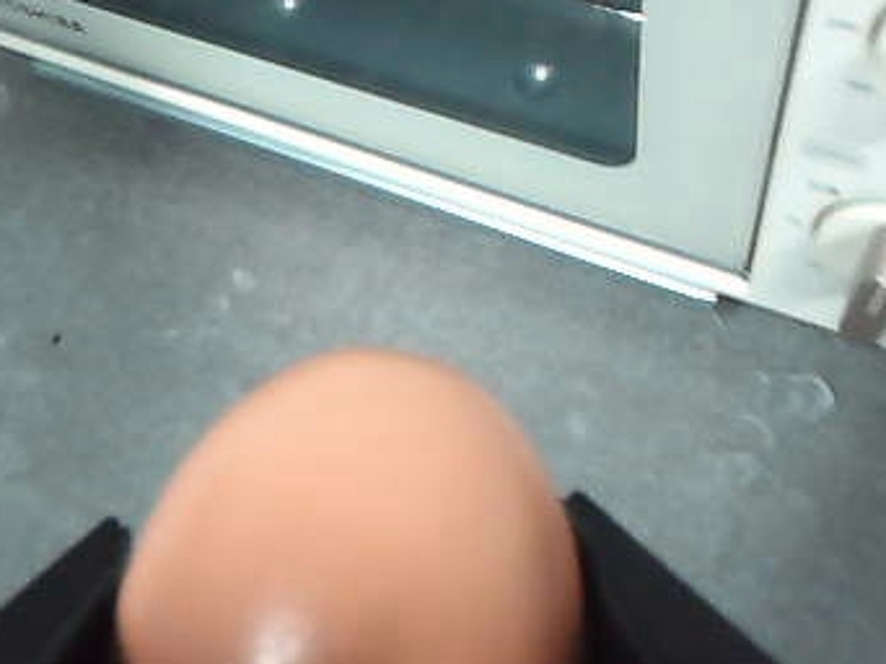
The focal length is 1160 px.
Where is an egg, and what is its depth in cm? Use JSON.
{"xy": [348, 610], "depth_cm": 8.5}
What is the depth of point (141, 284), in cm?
41.5
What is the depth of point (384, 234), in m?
0.406
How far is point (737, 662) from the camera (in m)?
0.087
